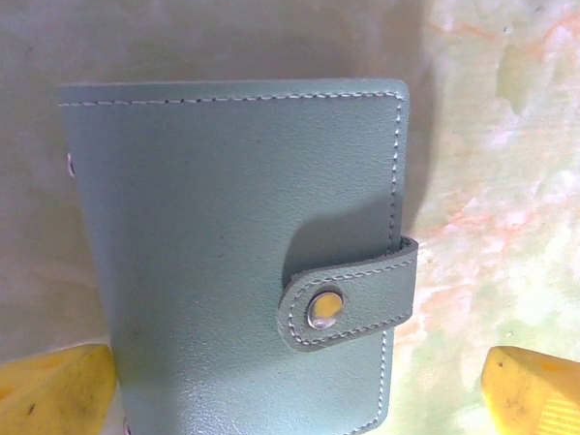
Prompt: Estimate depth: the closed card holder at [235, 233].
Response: 8.3 cm

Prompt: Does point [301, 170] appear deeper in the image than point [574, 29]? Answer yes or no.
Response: No

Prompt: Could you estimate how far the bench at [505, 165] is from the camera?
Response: 12.2 cm

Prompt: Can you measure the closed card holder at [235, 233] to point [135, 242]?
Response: 2.1 cm

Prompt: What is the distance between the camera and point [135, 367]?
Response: 8.8 cm

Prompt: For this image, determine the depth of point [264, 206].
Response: 8.4 cm

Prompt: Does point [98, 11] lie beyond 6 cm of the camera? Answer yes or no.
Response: Yes

